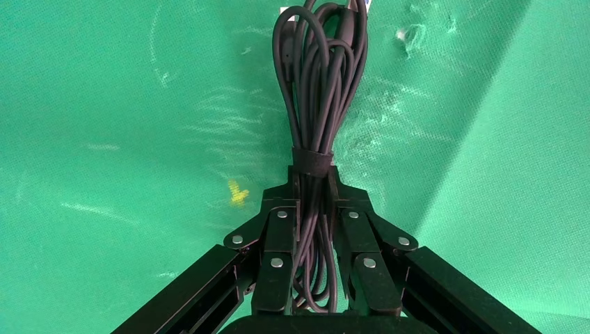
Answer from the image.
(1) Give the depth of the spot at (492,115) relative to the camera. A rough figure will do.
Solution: 0.17 metres
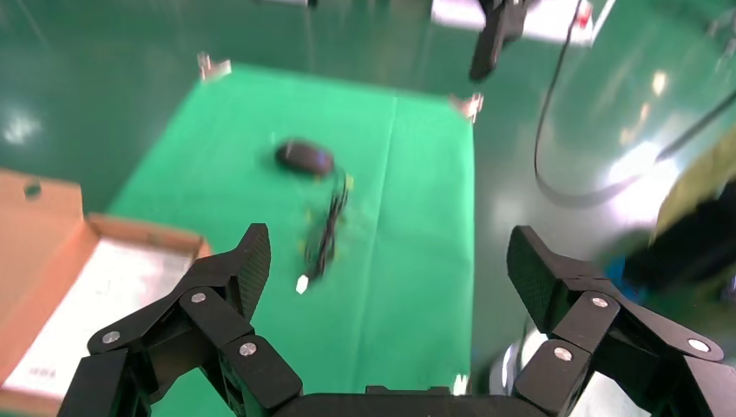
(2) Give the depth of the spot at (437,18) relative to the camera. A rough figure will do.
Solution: 0.82 metres
